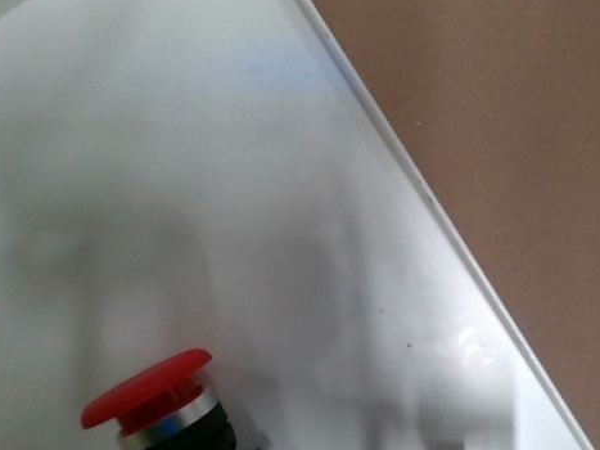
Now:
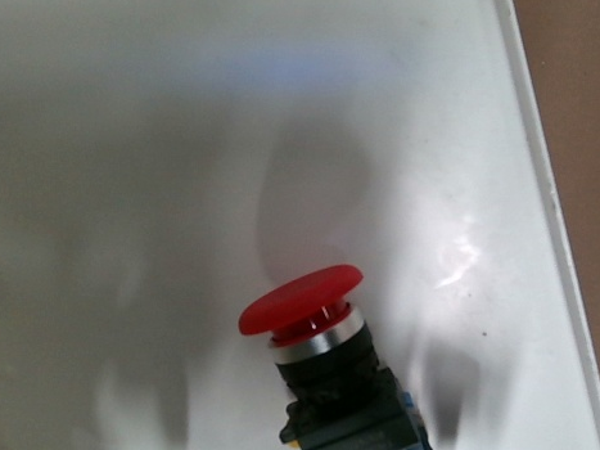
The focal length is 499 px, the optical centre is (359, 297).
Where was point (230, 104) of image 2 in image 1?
[98, 195]
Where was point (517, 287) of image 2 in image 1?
[426, 289]
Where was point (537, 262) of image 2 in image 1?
[439, 259]
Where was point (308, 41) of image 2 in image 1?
[154, 116]
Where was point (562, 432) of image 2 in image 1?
[524, 426]
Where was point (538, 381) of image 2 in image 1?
[481, 378]
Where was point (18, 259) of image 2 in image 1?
out of view
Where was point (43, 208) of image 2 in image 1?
out of view
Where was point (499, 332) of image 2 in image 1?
[423, 340]
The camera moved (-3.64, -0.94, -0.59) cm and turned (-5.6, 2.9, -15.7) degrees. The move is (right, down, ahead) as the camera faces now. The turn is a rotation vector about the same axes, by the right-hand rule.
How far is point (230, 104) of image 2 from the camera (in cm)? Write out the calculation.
In image 1: (98, 195)
Lens distortion: small
Without the rotation = (98, 195) rotated by (5.6, -2.9, 15.7) degrees = (103, 65)
Disparity in x = 103 - 230 = -127 px
Pixels from centre = 103 - 359 = -256 px
Depth = (focal length * move right - pixels from centre * move ahead) / disparity = (499 * (-3.64) - (-256) * (-0.59)) / (-127) = (-1816.36 - 151.04) / (-127) = -1967.4 / (-127) = 15.5 cm
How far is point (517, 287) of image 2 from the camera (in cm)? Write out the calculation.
In image 1: (426, 289)
Lens distortion: small
Without the rotation = (426, 289) rotated by (5.6, -2.9, 15.7) degrees = (407, 256)
Disparity in x = 407 - 517 = -110 px
Pixels from centre = 407 - 359 = 48 px
Depth = (focal length * move right - pixels from centre * move ahead) / disparity = (499 * (-3.64) - 48 * (-0.59)) / (-110) = (-1816.36 - (-28.32)) / (-110) = -1788.04 / (-110) = 16.3 cm
